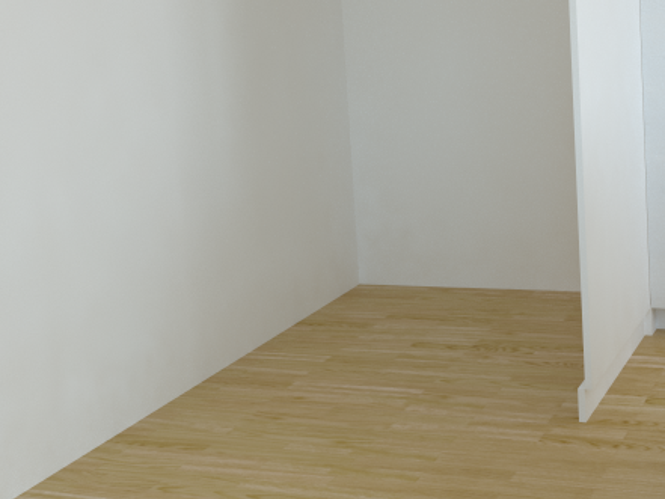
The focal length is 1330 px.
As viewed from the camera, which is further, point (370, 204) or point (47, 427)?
point (370, 204)

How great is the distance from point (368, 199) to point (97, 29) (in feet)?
6.86

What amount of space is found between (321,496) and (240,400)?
90 cm

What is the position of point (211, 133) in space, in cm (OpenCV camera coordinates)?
(-42, -40, 460)

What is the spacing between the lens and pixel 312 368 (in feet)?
15.3

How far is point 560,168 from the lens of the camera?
17.8 feet

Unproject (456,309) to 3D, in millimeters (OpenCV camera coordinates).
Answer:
(488, 236, 5327)

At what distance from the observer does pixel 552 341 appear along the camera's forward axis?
15.8ft

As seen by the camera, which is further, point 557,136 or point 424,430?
point 557,136

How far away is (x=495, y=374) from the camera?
4.46 m

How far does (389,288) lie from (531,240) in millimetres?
651

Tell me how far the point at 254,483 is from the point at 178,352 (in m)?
0.90

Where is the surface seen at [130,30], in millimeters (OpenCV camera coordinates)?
(-628, -679, 4096)

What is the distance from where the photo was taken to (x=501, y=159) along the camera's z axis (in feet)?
18.1

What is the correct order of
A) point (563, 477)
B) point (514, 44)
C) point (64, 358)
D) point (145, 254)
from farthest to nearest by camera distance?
point (514, 44) > point (145, 254) > point (64, 358) > point (563, 477)

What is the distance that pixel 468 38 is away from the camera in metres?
5.45

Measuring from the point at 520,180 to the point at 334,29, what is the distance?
3.28 feet

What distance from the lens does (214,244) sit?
15.2ft

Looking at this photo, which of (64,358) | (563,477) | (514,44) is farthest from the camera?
(514,44)

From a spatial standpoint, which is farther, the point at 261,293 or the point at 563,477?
the point at 261,293

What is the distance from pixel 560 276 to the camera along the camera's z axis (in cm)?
551

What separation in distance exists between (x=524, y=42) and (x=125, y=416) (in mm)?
2308

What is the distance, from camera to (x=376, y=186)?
5752mm
